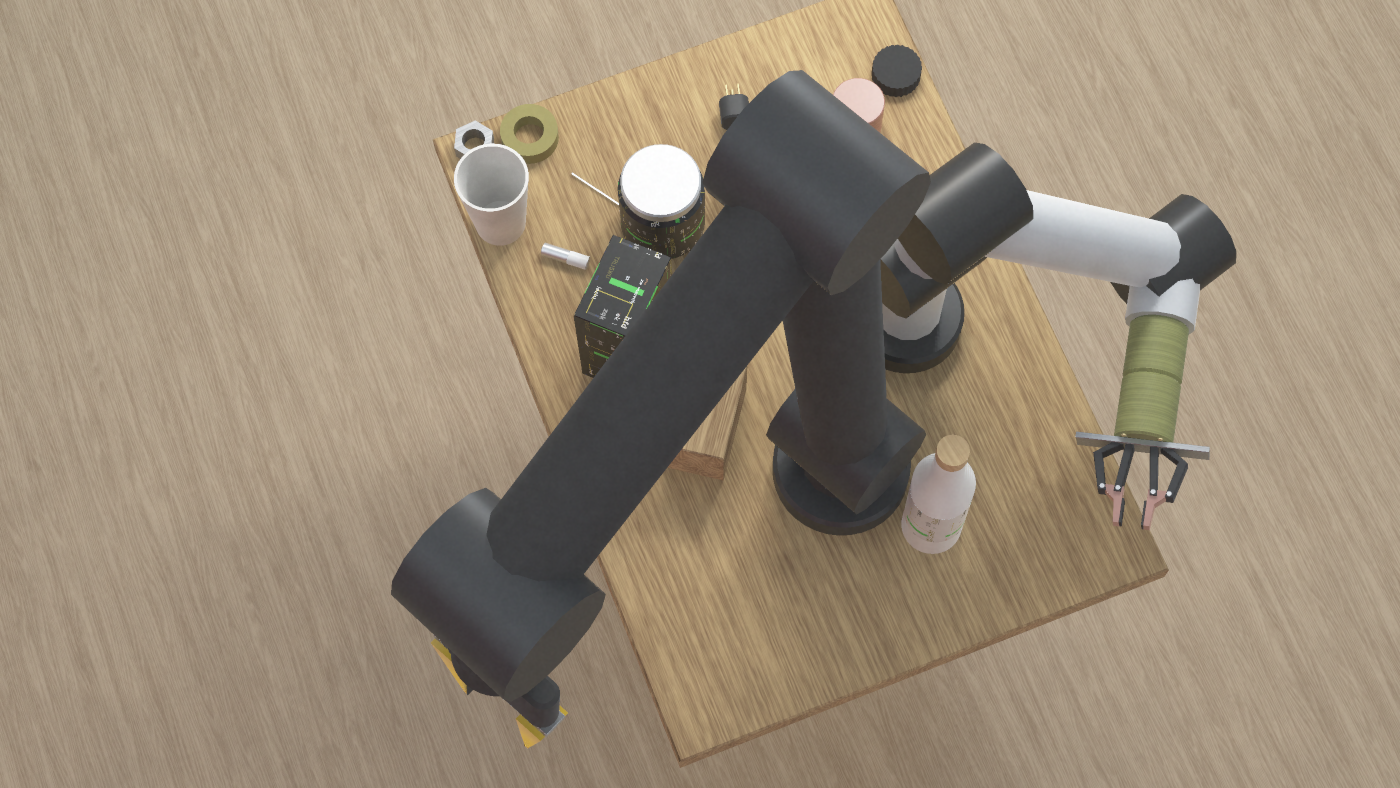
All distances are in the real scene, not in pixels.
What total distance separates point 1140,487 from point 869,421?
1.003 meters

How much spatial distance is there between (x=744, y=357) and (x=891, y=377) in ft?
2.680

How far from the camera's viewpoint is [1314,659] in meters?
2.917

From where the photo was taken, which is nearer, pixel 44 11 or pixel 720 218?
pixel 720 218

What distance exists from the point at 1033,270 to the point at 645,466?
1.570 m

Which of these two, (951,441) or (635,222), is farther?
(635,222)

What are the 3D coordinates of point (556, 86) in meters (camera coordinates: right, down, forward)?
(-0.195, -0.418, 3.198)

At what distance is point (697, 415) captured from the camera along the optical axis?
5.294ft

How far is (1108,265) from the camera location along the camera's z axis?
2.207 metres

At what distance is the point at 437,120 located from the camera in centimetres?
318.2

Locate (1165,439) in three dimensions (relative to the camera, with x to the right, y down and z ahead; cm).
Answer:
(44.2, 4.3, 223.4)

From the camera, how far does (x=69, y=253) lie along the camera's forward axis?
311.8 cm

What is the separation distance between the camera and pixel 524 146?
8.114 feet

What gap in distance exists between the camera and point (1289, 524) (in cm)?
297.7

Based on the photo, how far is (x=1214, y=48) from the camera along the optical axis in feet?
10.536

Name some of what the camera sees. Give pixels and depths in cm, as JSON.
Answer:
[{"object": "cap", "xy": [896, 70], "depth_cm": 250.1}, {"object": "bottle", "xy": [939, 497], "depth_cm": 219.1}]

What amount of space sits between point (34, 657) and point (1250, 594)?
59.81 inches
